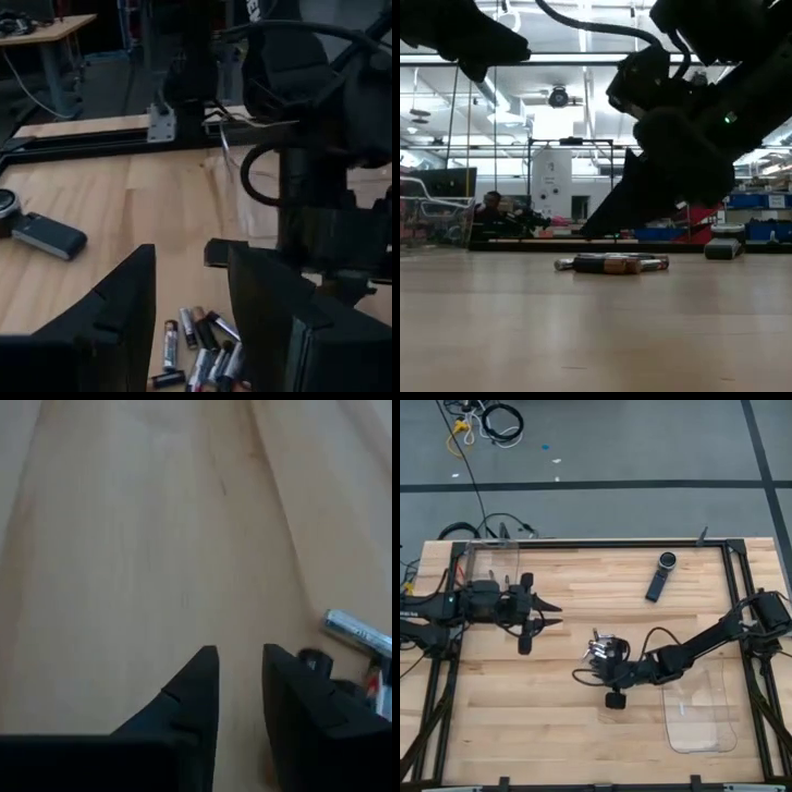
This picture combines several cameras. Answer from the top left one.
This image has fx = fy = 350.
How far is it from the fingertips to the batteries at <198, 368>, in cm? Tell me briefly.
approx 24.4 centimetres
